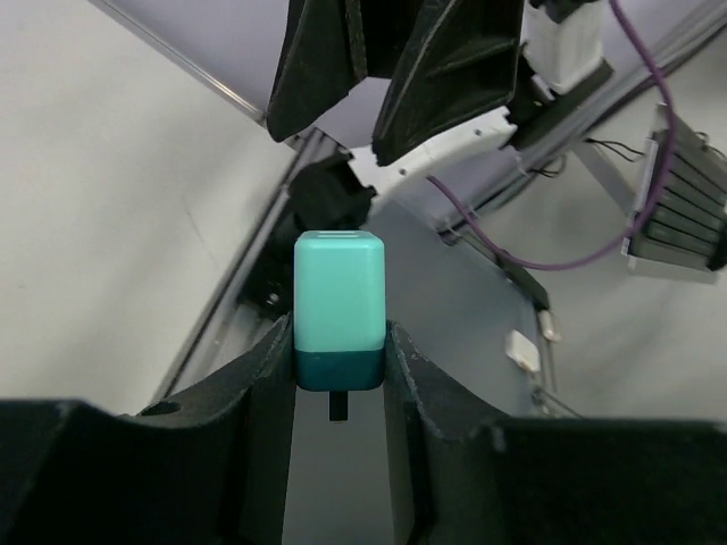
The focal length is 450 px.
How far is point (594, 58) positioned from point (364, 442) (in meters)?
0.525

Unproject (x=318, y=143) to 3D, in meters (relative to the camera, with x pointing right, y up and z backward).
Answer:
(-0.071, 0.218, -0.734)

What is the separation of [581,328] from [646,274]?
57.3cm

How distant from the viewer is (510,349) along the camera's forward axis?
745 millimetres

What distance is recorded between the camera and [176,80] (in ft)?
1.994

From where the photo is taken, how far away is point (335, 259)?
12.2cm

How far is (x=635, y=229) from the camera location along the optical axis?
0.491 metres

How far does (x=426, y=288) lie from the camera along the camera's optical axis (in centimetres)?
70.7

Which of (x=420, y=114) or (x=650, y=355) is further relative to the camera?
(x=650, y=355)

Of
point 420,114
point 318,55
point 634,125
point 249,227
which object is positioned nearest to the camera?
point 420,114

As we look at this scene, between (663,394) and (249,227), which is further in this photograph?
(663,394)

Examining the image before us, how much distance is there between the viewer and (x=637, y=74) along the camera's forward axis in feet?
1.857

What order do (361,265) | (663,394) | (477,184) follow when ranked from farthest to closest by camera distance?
(663,394) → (477,184) → (361,265)

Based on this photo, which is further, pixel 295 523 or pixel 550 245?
pixel 550 245

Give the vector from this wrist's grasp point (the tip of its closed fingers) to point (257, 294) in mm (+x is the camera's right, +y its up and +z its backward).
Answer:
(-109, -4, -342)

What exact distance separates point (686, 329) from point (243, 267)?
1019 mm

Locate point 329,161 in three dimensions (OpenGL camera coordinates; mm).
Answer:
(-33, 116, -456)

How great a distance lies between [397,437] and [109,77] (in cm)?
64.5

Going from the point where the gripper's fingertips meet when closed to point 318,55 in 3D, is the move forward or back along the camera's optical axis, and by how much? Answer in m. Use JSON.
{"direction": "forward", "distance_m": 0.035}

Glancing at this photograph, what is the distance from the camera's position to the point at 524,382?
734mm

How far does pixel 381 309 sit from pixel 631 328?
1.114 metres

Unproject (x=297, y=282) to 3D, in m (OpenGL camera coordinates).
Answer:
(-0.018, -0.002, -0.124)

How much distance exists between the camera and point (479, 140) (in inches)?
18.86

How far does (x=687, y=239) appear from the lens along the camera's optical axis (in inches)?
23.54

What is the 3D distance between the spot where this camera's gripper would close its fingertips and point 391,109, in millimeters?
75

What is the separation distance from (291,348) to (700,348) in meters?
1.226

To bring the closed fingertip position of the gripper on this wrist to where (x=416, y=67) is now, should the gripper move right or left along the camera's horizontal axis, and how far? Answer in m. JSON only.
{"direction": "right", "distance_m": 0.024}
